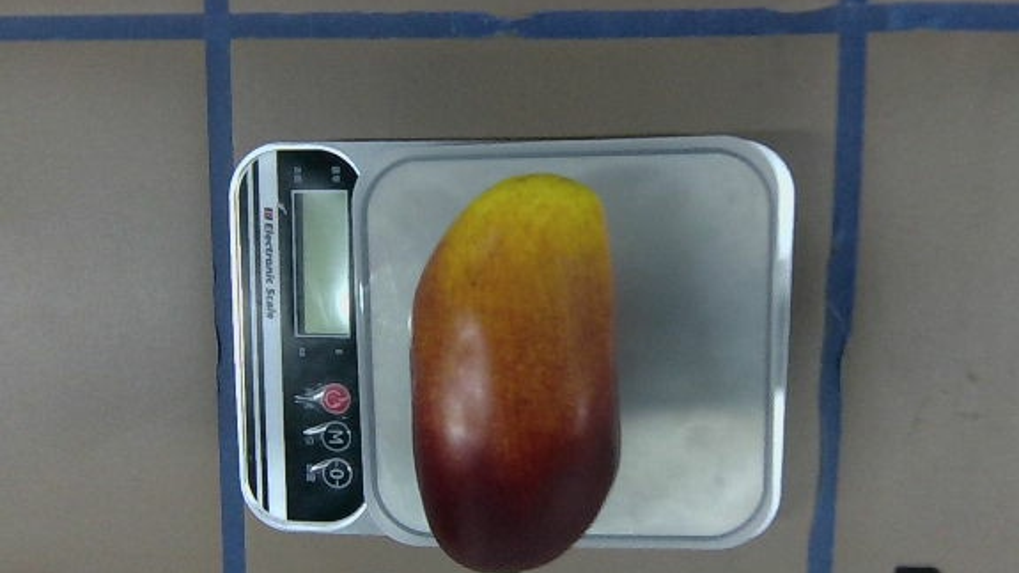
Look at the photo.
> Going by the photo, to move the mango to where the scale seen at column 337, row 222 is, would you go right or left? Format: JSON
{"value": "left"}
> Toward the mango in the image: is the scale seen at column 337, row 222 moved up or down? Format: JSON
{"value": "down"}
> Is the width of the mango greater than 38 mm? Format: JSON
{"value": true}
